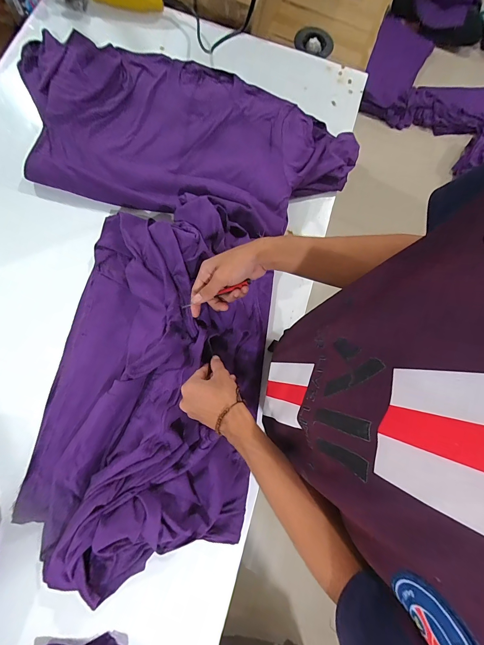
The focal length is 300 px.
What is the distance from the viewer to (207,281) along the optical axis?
482 millimetres

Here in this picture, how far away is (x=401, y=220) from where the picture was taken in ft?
5.14

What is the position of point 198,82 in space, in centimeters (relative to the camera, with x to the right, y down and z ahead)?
(-9.6, -52.7, 66.2)

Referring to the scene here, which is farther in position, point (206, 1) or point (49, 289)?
point (206, 1)

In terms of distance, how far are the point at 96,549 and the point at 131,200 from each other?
1.917ft

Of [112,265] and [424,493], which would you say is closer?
[424,493]

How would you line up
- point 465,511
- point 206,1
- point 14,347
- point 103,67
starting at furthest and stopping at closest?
point 206,1 > point 103,67 > point 14,347 > point 465,511

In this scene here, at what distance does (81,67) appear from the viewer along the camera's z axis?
24.50 inches

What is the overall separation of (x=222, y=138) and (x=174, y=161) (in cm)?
11.2

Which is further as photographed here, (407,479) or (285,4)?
(285,4)

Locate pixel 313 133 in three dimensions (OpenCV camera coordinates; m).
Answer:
(0.153, -0.403, 0.642)

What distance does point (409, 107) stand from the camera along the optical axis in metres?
1.52

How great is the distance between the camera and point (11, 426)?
506mm

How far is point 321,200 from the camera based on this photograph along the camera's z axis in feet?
2.13

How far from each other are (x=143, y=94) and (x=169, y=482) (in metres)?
0.77

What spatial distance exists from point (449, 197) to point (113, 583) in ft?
2.13

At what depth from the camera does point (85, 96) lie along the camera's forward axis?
2.017 ft

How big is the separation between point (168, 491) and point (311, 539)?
22.9 cm

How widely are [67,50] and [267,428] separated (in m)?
0.84

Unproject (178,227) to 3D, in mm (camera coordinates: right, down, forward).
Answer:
(-112, -168, 531)

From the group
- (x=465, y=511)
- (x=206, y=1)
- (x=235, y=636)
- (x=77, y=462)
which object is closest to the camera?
(x=465, y=511)

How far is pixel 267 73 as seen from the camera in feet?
2.33

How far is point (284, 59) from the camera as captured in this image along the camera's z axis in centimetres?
72.6
